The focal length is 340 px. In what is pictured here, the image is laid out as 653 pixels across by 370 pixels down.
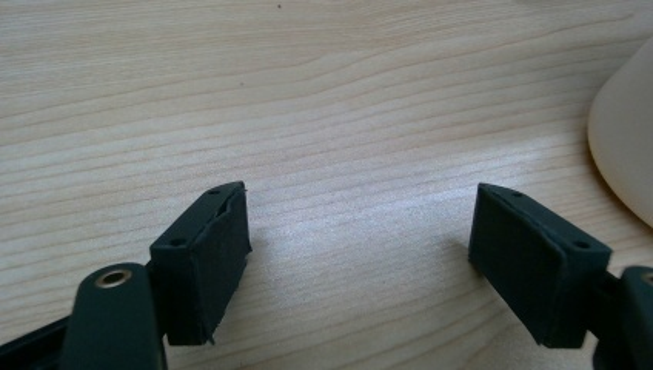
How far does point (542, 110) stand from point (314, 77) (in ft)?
0.308

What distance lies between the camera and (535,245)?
68mm

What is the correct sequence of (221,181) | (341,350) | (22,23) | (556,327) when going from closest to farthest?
(556,327) < (341,350) < (221,181) < (22,23)

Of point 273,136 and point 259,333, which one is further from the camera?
point 273,136

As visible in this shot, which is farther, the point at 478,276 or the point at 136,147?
the point at 136,147

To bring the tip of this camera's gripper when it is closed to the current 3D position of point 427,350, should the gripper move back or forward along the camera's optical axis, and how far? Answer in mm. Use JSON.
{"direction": "back", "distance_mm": 22}

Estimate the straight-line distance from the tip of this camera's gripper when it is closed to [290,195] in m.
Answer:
0.022

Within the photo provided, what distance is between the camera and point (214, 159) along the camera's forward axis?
0.122m

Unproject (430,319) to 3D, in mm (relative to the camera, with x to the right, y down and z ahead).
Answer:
(30, 38, 95)

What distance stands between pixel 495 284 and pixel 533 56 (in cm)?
11.9

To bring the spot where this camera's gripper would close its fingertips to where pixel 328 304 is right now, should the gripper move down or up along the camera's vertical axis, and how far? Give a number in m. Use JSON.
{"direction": "down", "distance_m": 0.027}

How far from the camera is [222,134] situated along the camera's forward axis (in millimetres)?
128

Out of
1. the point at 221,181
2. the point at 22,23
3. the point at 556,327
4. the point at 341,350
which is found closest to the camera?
the point at 556,327

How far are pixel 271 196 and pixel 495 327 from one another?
7.9 centimetres

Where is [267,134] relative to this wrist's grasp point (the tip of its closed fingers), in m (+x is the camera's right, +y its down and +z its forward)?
(-0.032, -0.027, 0.014)

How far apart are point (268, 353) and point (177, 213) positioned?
5.4 centimetres

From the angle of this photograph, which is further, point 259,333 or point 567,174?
point 567,174

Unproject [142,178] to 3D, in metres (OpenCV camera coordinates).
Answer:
(-0.066, -0.003, 0.118)

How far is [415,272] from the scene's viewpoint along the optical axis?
0.102m

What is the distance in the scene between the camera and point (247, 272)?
0.102 meters

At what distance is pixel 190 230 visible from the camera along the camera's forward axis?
0.066 metres

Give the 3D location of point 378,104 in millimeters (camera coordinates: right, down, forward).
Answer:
(21, -33, 136)

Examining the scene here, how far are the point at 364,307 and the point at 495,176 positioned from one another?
0.217 feet

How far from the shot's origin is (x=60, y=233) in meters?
0.108

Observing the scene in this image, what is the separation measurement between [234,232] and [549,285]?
6.8 centimetres

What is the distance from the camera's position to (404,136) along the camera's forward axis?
0.418ft

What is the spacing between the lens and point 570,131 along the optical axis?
0.129 metres
